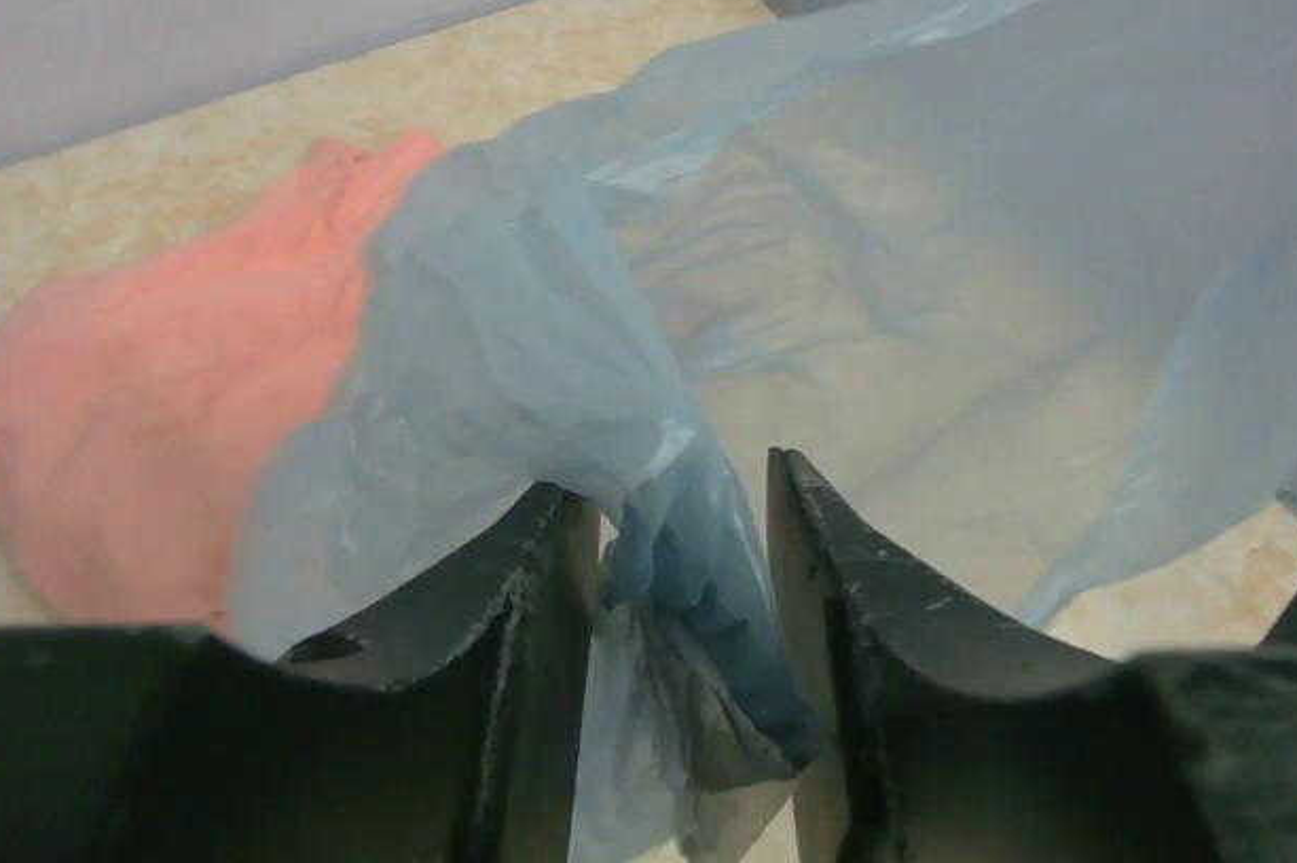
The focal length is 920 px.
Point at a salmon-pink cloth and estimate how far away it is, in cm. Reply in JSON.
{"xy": [163, 360], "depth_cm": 48.8}
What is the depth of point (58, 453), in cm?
45.3
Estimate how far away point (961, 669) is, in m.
0.072
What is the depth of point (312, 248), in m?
0.545
